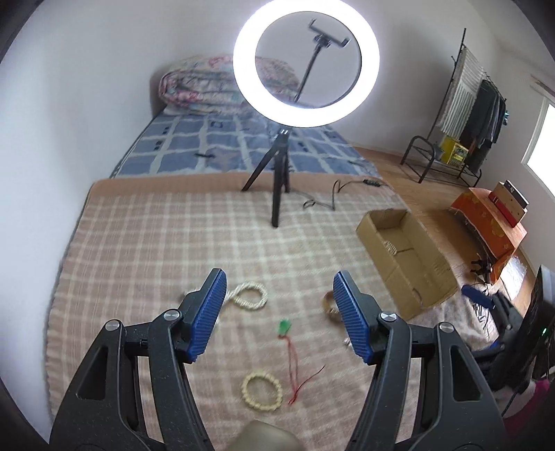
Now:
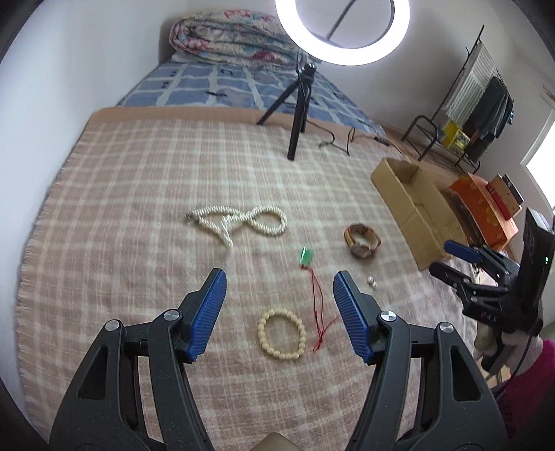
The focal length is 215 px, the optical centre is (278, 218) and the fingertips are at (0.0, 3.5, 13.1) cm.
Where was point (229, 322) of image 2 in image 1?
[219, 382]
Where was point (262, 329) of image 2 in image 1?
[245, 388]
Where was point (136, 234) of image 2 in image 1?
[140, 312]
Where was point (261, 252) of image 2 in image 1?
[244, 326]
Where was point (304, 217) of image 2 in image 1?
[284, 289]
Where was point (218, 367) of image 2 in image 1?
[211, 415]
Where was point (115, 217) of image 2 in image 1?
[121, 297]
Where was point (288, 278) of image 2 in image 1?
[267, 347]
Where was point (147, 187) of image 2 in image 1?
[145, 268]
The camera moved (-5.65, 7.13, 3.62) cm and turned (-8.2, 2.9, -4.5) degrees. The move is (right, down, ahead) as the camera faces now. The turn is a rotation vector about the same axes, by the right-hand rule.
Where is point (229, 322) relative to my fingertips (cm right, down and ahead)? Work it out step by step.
In image 1: (219, 382)
Lens distortion: too large to triangulate
Depth ≈ 21.0 cm
Right of the camera ≈ -5.3 cm
Down from the camera ≈ 11.3 cm
From the fingertips = (right, down, depth) − fingertips = (-5.3, 11.3, 21.0) − (0.0, 3.5, 13.1) = (-5.3, 7.8, 7.9) cm
If I closed now, would that point be between the fingertips? no
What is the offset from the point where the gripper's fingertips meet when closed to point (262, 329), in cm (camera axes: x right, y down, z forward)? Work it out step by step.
In image 1: (245, 388)
Lens distortion: too large to triangulate
Depth ≈ 21.3 cm
Right of the camera ≈ -1.7 cm
Down from the camera ≈ 12.2 cm
From the fingertips = (right, down, depth) − fingertips = (-1.7, 12.2, 21.3) − (0.0, 3.5, 13.1) = (-1.7, 8.7, 8.2) cm
If I closed now, would that point be between the fingertips? no
